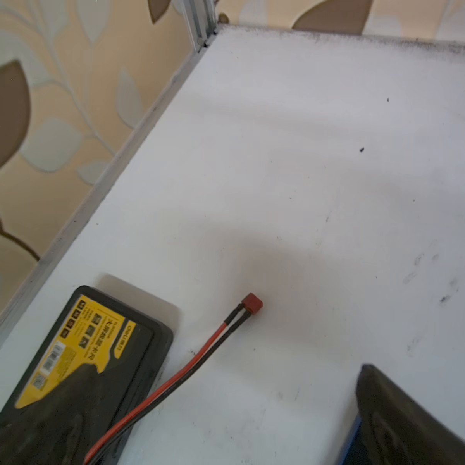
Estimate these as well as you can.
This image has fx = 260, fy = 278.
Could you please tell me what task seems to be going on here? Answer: Handling items on a white surface
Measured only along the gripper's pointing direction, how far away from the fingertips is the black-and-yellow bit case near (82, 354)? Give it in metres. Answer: 0.067 m.
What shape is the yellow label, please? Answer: Roughly rectangular
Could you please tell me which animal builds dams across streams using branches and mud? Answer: The beaver
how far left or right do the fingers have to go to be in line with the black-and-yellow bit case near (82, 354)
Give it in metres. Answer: Left by 0.104 m.
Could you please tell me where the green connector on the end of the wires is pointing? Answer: The connector on the end of the wires is actually red, not green, and it points toward the upper right.
